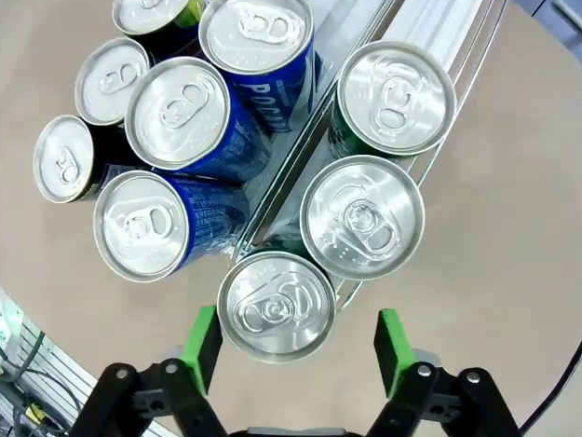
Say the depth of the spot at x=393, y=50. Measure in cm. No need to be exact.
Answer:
I'd say 13cm.
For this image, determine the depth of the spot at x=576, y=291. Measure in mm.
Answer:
Estimated at 259mm.
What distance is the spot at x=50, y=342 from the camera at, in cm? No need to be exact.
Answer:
Around 46cm.
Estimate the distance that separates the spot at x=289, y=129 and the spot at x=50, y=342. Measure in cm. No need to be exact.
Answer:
~56cm
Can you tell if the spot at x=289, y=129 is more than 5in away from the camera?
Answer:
Yes
